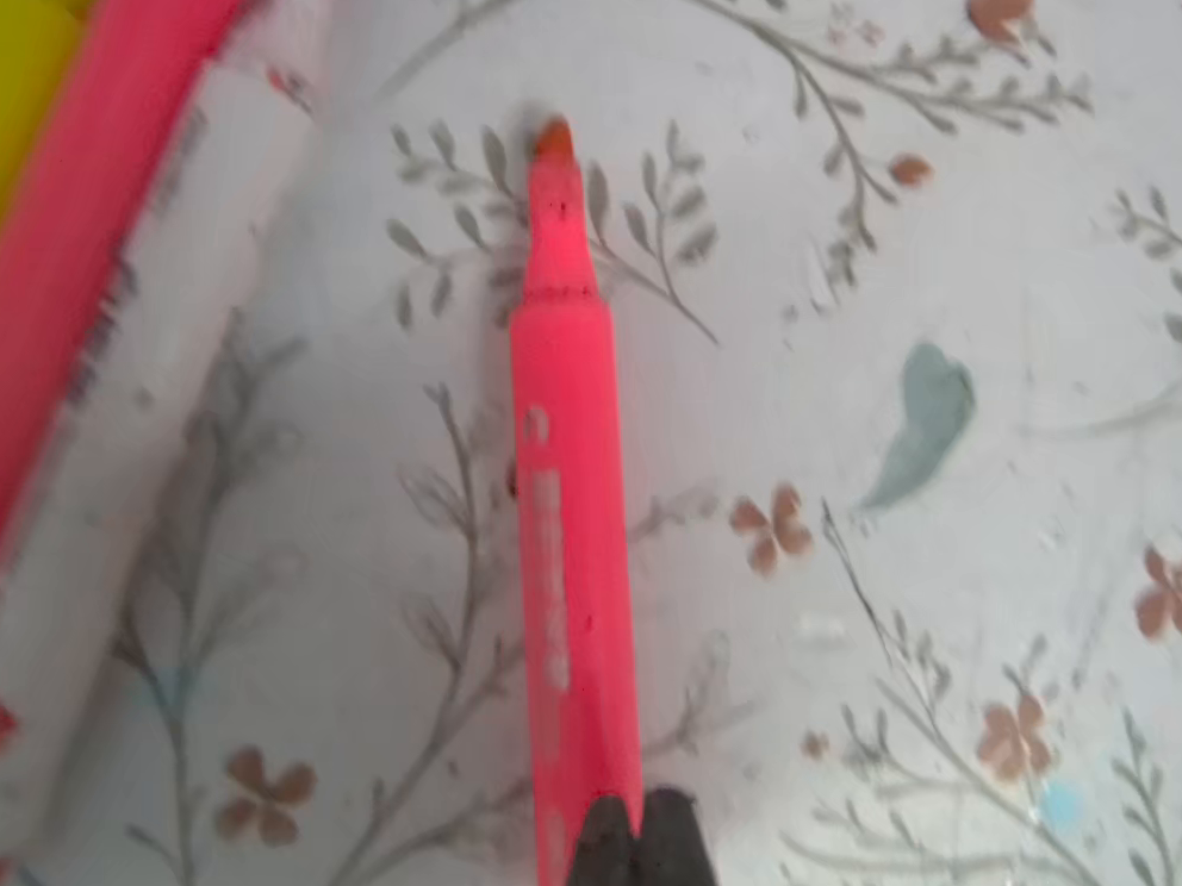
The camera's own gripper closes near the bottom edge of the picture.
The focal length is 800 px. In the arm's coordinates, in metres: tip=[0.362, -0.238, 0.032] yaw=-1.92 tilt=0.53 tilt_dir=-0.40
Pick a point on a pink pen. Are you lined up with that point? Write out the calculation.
Pink pen: pixel (572, 481)
Where the gripper would land: (635, 767)
Gap right in the image ≈ -0.009 m
Gap up in the image ≈ 0.039 m
Image right, in the arm's axes = (cos(yaw), sin(yaw)) = (cos(-1.92), sin(-1.92)) = (-0.342, -0.940)
Image up, in the arm's axes = (-sin(yaw), cos(yaw)) = (0.940, -0.342)
Move = gap right · image right + gap up · image up = -0.009 · (-0.342, -0.940) + 0.039 · (0.940, -0.342) = (0.040, -0.005) m
Goal = tip + move = (0.362, -0.238) + (0.040, -0.005) = (0.402, -0.243) m
Distance to move = √(0.040² + (-0.005)²) = 0.040 m
Lined up (within 0.02 m)? 0.040 ≥ 0.02, so no
